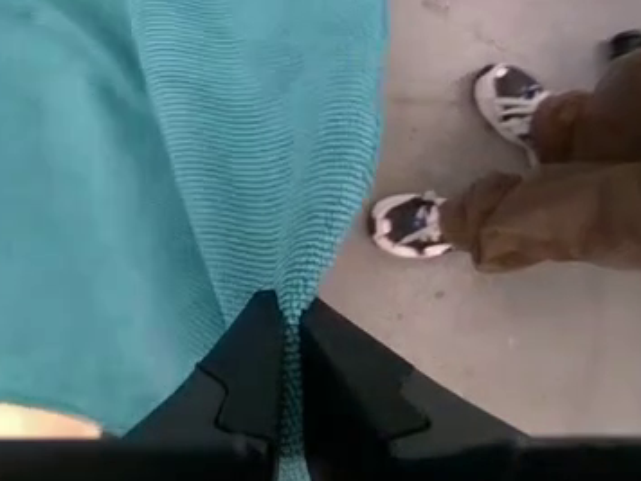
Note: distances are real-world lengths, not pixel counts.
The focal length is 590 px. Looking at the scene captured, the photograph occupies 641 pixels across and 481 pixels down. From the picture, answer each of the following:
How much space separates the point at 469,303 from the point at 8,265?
1081mm

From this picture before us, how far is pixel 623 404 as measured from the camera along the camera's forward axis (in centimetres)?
132.6

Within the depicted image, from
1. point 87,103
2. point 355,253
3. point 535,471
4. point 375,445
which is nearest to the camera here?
point 535,471

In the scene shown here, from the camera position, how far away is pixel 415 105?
114.9 cm

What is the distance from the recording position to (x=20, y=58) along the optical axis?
0.202 metres

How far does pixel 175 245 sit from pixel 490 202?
92.4cm

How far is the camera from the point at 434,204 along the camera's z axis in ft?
3.826

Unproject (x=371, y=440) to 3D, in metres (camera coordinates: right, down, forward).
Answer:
(0.005, 0.021, 0.064)

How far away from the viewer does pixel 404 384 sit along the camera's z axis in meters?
0.073

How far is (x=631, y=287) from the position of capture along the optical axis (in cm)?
131.1

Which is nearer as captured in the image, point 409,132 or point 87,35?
point 87,35

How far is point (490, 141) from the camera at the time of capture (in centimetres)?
119.5

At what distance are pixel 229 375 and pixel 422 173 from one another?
3.674ft

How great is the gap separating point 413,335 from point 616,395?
0.481 m

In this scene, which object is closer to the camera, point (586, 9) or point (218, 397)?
point (218, 397)

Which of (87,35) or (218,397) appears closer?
(218,397)

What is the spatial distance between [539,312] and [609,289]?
0.167 m

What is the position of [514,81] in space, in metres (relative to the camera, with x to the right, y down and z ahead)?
(0.364, -0.303, 1.165)

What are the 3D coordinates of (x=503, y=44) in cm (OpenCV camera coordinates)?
(35.1, -38.4, 118.5)

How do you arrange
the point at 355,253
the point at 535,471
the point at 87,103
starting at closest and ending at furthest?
the point at 535,471, the point at 87,103, the point at 355,253

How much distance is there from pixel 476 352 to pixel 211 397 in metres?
1.206

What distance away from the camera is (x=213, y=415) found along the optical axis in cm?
6.2

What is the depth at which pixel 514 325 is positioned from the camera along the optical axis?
1.233 meters
